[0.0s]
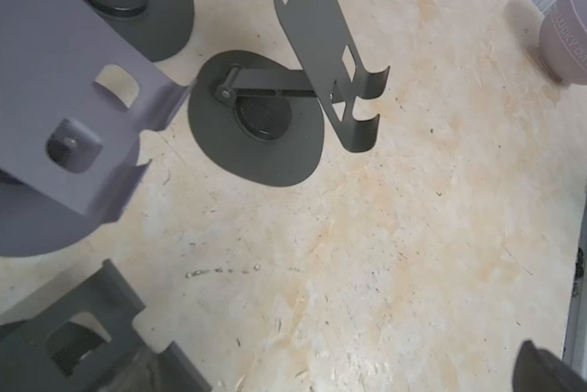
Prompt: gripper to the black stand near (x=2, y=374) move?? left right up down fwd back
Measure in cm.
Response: 9.7 to the left, 2.1 down, 1.1 forward

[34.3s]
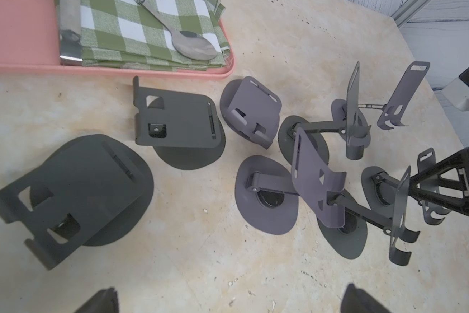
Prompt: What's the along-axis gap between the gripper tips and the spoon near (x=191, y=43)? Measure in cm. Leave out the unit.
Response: 23.6

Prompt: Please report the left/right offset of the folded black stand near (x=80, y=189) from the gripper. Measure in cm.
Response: 10.3 to the left

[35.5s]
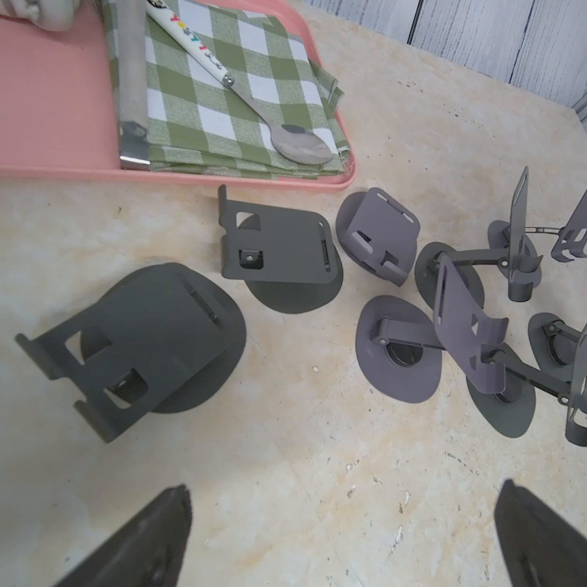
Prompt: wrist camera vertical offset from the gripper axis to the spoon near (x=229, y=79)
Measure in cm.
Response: 12.3 up

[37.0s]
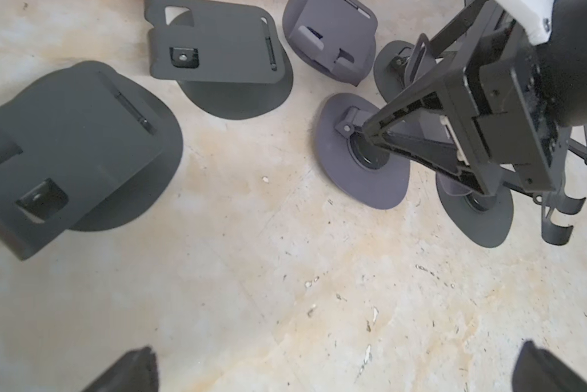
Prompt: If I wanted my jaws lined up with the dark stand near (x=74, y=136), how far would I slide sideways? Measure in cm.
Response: 12.0 to the left

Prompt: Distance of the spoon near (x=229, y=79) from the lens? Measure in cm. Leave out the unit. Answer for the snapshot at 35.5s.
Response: 25.7

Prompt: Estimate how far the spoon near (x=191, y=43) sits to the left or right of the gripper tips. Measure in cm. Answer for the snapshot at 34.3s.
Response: 3.6 to the left

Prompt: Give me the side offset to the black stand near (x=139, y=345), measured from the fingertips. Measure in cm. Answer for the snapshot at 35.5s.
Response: 10.2 to the left

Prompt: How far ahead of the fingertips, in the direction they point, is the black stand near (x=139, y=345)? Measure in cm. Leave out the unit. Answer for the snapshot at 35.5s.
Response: 8.2

